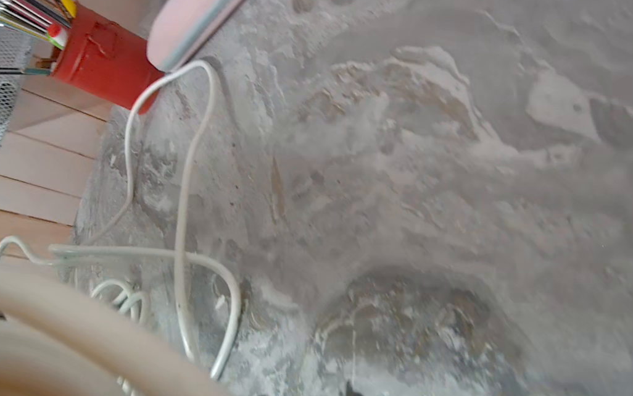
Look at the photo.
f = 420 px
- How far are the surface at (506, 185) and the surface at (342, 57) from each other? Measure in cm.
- Best guess: 15.2 cm.
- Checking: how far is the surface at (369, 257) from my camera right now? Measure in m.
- The camera is 0.231 m from the surface at (369, 257).
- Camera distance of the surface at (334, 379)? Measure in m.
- Approximately 0.229 m.
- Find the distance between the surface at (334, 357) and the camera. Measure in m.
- It's 0.232 m away.
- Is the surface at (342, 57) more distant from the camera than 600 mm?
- no
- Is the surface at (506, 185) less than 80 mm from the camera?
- no
